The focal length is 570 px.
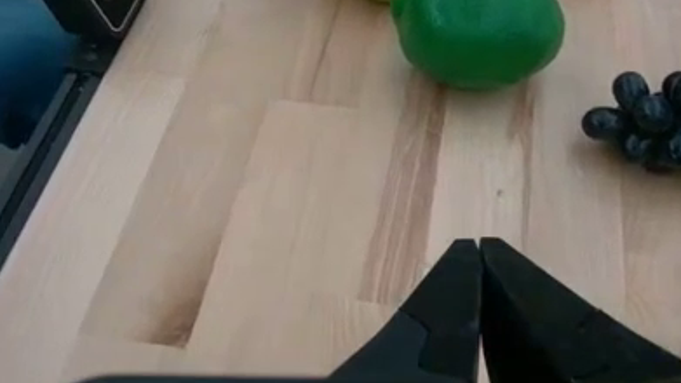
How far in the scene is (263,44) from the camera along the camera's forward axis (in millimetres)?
321

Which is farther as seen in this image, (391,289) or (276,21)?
(276,21)

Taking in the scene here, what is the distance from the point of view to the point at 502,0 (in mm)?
251

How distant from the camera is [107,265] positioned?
26.8 cm

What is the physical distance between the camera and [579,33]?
312mm

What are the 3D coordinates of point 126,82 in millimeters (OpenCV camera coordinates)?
(-112, -58, 314)

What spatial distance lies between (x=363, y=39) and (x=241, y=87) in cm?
7.3

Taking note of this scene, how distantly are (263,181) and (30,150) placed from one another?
0.116 meters

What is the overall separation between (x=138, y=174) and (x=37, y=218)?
47 mm

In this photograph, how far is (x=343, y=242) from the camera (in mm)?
265

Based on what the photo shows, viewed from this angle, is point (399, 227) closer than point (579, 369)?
No

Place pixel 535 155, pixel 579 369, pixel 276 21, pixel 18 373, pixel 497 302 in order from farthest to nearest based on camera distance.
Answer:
pixel 276 21 > pixel 535 155 > pixel 18 373 > pixel 497 302 > pixel 579 369

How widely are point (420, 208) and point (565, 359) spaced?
211 millimetres

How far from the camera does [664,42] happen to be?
0.305 m

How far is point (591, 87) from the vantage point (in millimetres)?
294

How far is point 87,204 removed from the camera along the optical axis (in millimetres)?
283

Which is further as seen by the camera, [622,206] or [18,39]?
[18,39]

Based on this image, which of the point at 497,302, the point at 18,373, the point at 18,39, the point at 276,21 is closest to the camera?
the point at 497,302

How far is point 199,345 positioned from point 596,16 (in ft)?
0.918

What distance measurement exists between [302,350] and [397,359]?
0.624 ft

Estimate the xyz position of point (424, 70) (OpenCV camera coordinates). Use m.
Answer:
(0.043, -0.061, 0.280)

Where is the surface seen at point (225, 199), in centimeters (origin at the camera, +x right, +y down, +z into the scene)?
(-5.3, 0.3, 27.9)

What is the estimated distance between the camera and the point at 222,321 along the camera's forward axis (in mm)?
253
